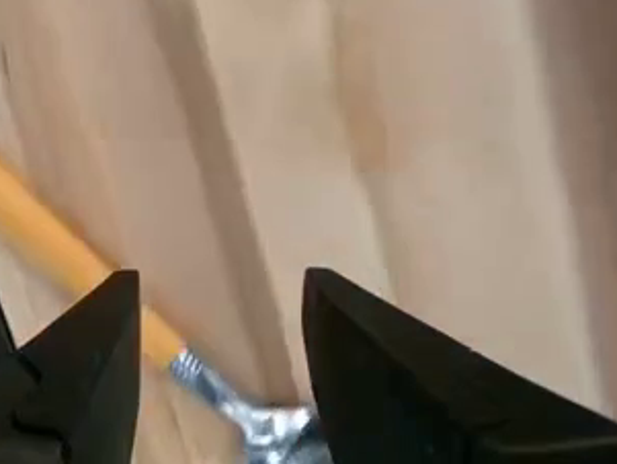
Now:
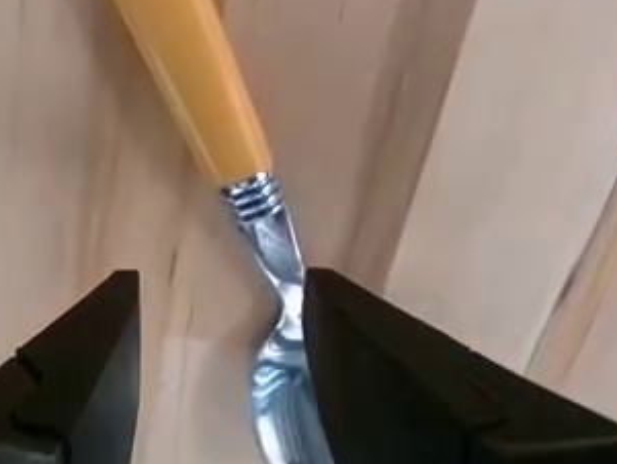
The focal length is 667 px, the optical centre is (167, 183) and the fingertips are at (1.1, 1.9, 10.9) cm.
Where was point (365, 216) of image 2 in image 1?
[263, 355]
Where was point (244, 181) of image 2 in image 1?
[177, 357]
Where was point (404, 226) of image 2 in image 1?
[289, 354]
